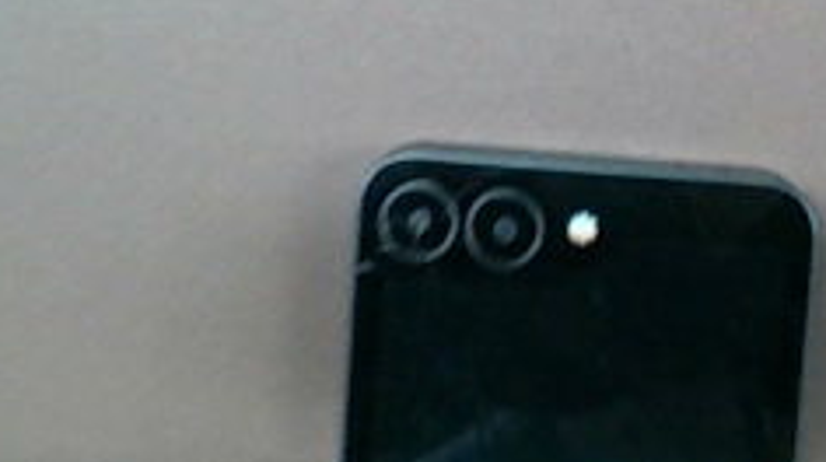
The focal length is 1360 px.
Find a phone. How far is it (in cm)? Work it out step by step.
Location: (572, 407)
Endpoints: (348, 399), (795, 431)
Apparent span = sqrt((795 - 348)^2 + (431 - 399)^2) = 448 px
Actual span ≈ 7.2 cm
Distance = focal length * actual span / apparent span = 1360 * 7.2 / 448 = 21.9 cm
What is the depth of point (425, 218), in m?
0.22
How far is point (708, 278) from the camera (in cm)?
21.7
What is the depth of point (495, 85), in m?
0.22
